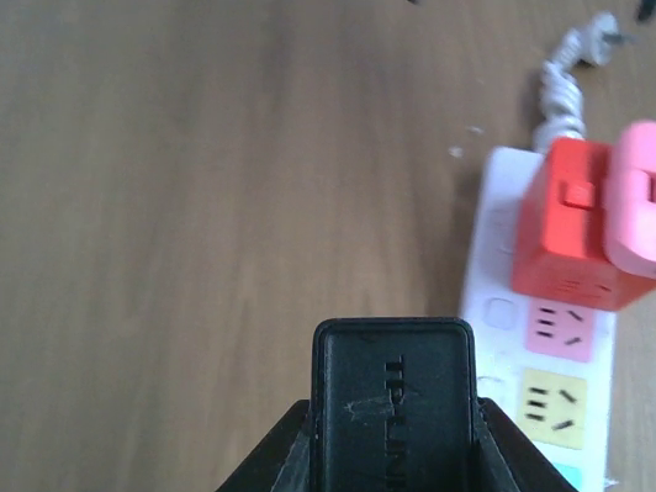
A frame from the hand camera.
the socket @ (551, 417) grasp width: 3 centimeters
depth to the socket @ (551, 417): 23 centimeters
